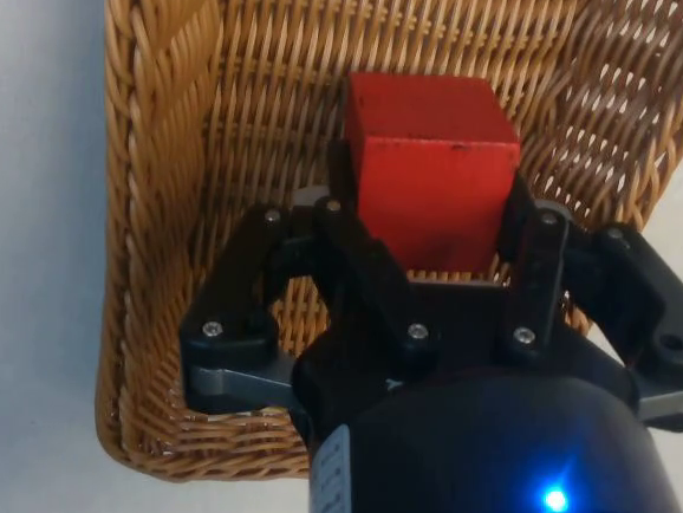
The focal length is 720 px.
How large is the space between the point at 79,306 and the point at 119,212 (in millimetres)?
118

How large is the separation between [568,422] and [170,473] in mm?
225

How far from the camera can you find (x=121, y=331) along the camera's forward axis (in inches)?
10.20

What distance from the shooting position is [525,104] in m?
0.28

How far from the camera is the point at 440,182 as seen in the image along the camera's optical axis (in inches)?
7.90

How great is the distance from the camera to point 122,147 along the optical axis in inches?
8.57

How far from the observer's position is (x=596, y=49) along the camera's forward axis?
0.865 ft

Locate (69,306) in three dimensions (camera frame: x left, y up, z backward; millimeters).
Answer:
(125, -23, -330)

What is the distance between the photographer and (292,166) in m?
0.28

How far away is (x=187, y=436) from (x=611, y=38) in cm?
23.0

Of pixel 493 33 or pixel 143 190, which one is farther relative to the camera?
pixel 493 33

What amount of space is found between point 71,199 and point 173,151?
0.256ft

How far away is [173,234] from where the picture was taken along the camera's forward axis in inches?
10.65

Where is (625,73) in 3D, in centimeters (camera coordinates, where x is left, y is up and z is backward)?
(-9.8, 6.3, -25.4)

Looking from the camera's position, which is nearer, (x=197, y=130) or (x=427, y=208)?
(x=427, y=208)

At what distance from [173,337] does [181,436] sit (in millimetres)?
43

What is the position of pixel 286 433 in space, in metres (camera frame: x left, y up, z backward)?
(0.025, -0.080, -0.325)

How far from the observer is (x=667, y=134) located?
9.55 inches

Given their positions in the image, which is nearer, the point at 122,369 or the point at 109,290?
the point at 109,290

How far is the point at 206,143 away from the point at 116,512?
0.25 metres

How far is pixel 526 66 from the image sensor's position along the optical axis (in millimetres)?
275

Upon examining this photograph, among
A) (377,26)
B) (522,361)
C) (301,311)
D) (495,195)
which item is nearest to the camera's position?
(522,361)

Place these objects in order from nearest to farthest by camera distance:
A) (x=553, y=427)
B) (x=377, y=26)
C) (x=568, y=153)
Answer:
(x=553, y=427) → (x=377, y=26) → (x=568, y=153)
